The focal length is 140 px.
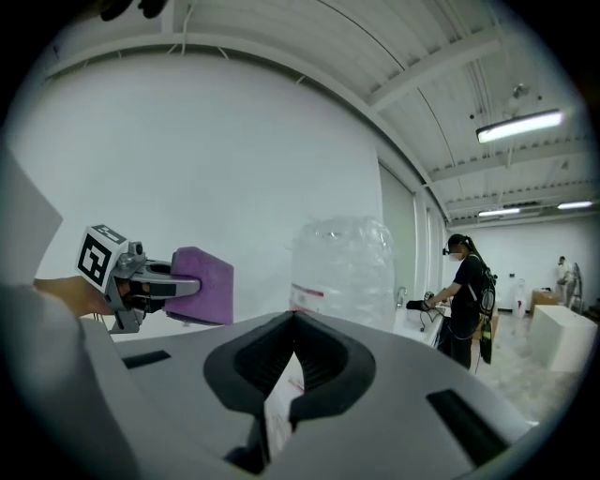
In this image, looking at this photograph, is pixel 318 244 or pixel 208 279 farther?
pixel 318 244

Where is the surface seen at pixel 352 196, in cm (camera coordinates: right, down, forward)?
(37.8, -31.7, 95.4)

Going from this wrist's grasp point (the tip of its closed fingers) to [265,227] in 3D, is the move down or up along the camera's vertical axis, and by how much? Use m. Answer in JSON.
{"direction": "up", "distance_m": 0.115}

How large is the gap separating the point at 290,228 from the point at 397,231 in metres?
1.52

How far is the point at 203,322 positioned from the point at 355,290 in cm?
27.5

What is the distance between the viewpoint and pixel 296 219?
73.4 centimetres

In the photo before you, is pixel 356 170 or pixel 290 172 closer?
pixel 290 172

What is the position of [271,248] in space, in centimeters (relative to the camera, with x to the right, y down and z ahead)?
(-13.3, 4.0, 66.1)

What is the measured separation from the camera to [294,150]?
0.76 metres

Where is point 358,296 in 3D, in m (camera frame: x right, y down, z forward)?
(0.113, 0.108, 0.248)

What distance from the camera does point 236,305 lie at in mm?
566

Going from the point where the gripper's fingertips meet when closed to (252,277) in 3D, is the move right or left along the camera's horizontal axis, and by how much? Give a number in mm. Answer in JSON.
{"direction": "left", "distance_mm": 204}

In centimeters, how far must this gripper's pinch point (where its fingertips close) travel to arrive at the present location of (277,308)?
62.4

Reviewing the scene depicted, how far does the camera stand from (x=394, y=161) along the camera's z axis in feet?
4.83

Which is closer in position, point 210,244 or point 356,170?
point 210,244

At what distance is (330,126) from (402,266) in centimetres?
175.5

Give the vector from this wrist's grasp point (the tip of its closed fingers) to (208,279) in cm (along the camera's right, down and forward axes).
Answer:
(-14.6, 1.3, 10.4)

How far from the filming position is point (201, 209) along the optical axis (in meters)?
0.53

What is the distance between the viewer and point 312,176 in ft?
2.63

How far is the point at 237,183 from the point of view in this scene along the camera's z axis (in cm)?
60.2

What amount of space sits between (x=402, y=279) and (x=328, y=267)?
1.85 m

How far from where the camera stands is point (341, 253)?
27.4cm

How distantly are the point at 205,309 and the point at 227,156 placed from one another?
2.225ft

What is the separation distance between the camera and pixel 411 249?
174.0cm

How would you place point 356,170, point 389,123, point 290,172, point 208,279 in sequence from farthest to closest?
point 389,123 → point 356,170 → point 290,172 → point 208,279

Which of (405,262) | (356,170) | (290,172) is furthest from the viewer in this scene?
(405,262)

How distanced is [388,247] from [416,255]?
227.8 cm
